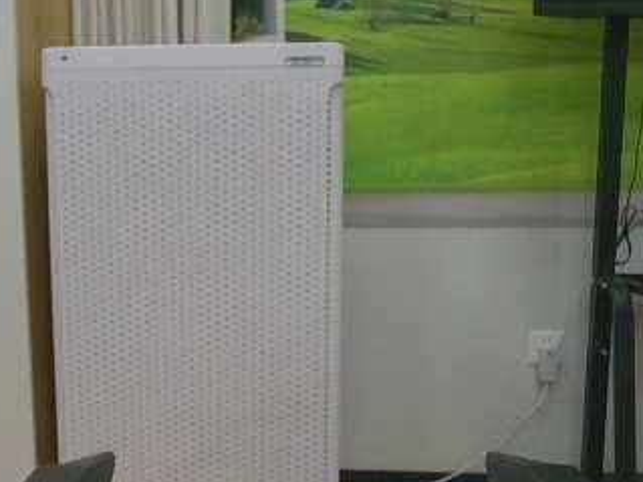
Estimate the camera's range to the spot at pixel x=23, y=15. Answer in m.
About 1.516m
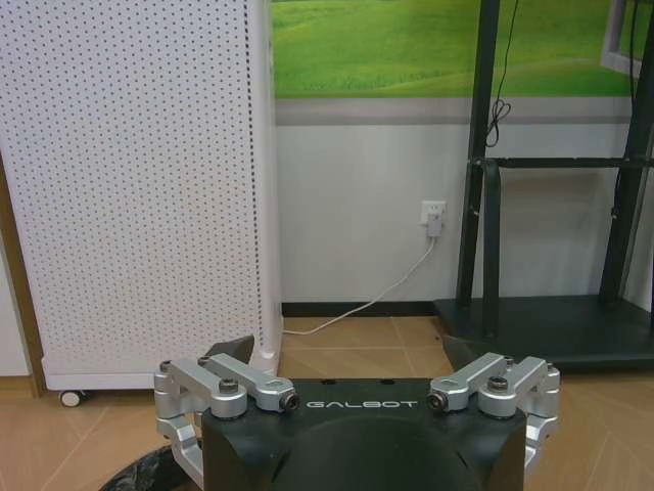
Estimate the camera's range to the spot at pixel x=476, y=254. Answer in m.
About 1.452m
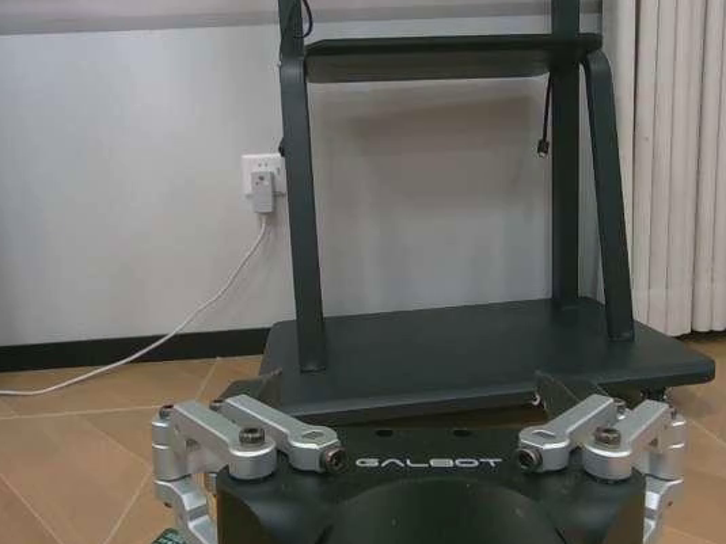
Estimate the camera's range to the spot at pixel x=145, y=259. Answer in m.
About 1.145m
